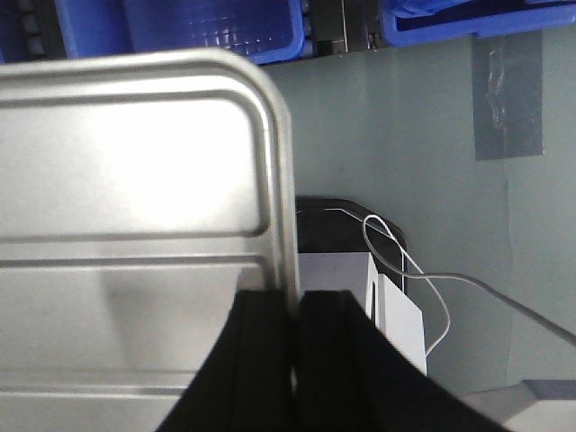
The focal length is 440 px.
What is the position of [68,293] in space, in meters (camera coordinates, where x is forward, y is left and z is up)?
(0.134, 0.065, -0.028)

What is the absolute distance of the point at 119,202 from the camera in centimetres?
12.1

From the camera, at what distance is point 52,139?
4.76 inches

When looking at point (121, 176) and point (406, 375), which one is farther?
point (121, 176)

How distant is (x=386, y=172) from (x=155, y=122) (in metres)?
0.885

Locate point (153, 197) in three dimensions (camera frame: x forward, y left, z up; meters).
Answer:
(0.122, 0.036, 0.001)

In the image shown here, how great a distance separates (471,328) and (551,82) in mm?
668

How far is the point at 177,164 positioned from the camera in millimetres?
120

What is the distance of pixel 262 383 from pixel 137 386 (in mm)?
84

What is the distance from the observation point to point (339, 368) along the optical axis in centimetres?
8.9

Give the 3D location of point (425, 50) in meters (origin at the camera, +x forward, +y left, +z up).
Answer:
(1.011, -0.312, 0.339)

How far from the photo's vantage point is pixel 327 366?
0.090 metres

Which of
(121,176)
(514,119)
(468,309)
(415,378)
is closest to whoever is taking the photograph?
(415,378)

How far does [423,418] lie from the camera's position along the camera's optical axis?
6.9cm

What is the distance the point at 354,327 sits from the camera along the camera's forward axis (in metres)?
0.099

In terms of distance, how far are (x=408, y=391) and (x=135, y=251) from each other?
0.081 m

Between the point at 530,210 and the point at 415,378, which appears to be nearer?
the point at 415,378

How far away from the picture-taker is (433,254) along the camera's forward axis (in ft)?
3.593

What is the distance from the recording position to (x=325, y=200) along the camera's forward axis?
110.3cm

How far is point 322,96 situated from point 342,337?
3.154ft

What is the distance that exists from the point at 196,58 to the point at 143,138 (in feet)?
0.082

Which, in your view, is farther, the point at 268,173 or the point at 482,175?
the point at 482,175

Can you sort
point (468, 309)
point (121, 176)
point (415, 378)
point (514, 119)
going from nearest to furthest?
point (415, 378) < point (121, 176) < point (514, 119) < point (468, 309)
